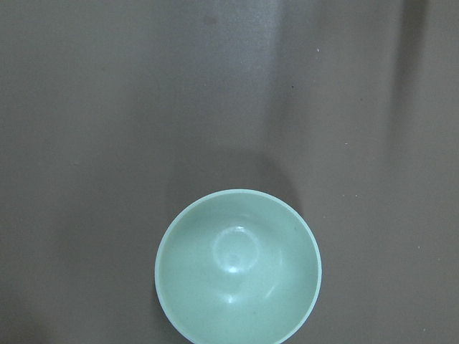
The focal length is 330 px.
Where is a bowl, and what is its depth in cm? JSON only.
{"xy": [238, 269], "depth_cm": 31.9}
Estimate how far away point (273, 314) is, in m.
0.294
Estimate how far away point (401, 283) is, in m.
0.333
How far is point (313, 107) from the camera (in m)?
0.328
